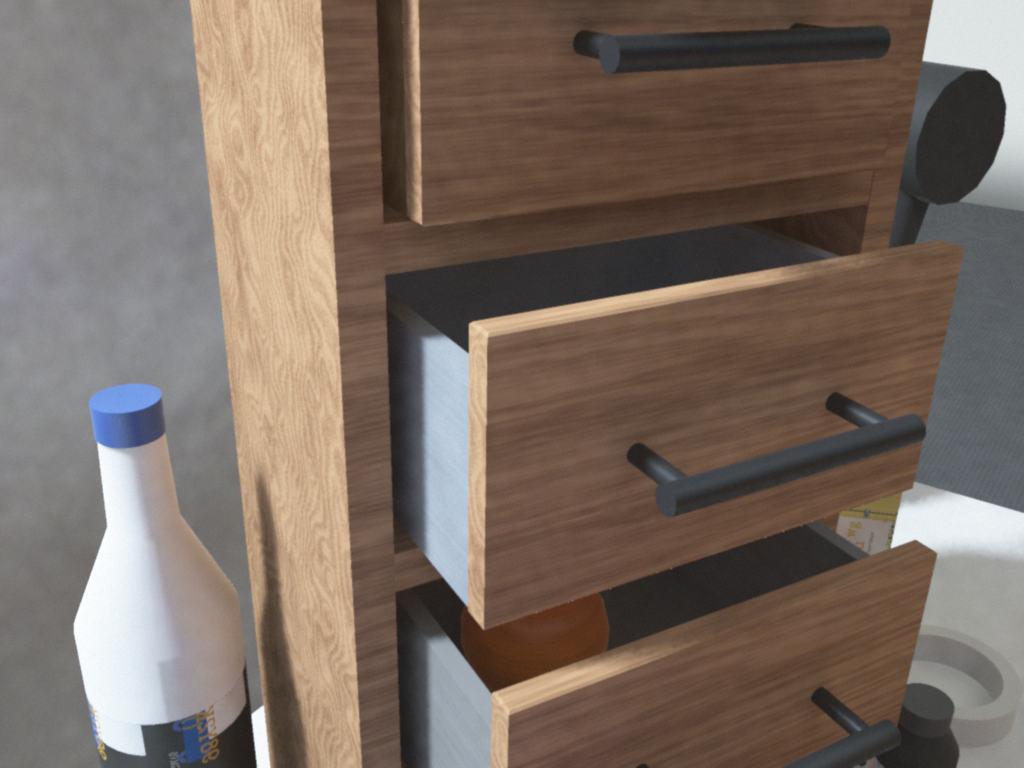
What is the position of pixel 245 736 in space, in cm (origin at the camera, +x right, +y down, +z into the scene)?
(-13.6, 18.0, 51.7)

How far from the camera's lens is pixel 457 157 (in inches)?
12.67

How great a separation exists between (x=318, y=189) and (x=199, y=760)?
0.308m

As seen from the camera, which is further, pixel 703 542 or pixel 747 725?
pixel 747 725

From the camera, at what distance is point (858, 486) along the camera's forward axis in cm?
41.5

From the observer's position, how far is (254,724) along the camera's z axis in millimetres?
680

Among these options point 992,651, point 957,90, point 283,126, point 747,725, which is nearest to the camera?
point 283,126

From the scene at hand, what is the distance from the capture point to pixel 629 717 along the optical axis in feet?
1.211

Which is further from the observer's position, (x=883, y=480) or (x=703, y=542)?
(x=883, y=480)

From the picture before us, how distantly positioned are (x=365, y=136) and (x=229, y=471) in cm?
71.1

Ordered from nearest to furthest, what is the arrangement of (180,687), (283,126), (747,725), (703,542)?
(283,126)
(703,542)
(747,725)
(180,687)

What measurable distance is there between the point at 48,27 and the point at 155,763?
20.22 inches

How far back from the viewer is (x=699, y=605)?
1.857ft

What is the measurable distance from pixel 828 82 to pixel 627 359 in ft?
0.484

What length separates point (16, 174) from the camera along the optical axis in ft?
2.361

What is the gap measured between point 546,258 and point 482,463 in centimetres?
21.2

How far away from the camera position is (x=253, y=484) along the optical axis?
50.4 centimetres

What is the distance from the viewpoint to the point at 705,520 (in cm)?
37.7

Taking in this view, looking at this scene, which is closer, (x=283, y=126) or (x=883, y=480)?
(x=283, y=126)

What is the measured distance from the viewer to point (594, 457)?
13.27 inches

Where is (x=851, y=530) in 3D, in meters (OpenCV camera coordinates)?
(0.236, 0.102, 0.703)

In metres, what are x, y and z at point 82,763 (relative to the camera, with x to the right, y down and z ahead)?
(-0.386, 0.341, 0.909)
